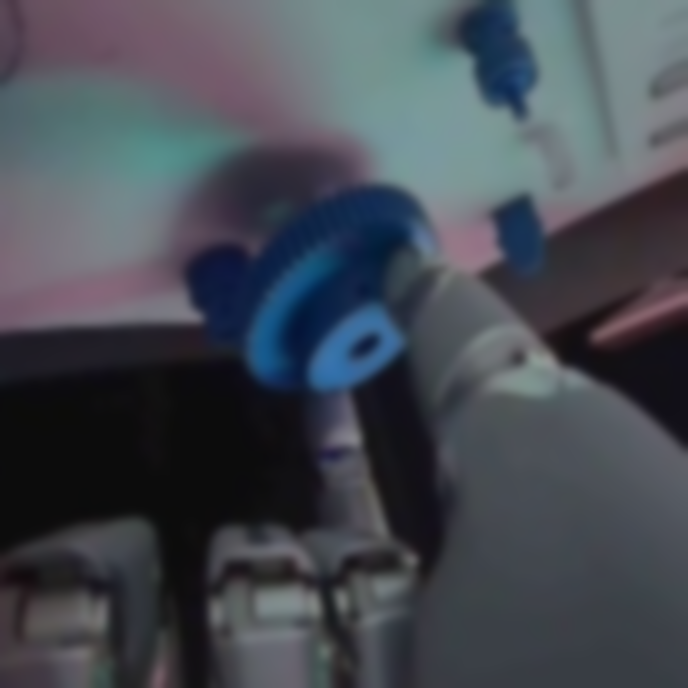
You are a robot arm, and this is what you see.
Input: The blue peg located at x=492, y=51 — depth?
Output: ~3.7 inches
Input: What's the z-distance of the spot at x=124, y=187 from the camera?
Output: ~4.3 inches
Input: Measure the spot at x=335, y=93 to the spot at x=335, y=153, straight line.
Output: ~0.8 inches
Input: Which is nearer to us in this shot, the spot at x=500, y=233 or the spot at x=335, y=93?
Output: the spot at x=335, y=93
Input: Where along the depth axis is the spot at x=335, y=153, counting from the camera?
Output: ~5.1 inches
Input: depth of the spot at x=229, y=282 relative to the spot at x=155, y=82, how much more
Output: ~2.3 inches
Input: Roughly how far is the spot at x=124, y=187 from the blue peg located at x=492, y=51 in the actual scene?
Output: ~3.3 inches
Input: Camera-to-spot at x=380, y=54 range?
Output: ~4.0 inches
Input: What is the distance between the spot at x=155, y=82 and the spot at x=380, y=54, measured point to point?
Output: ~1.8 inches
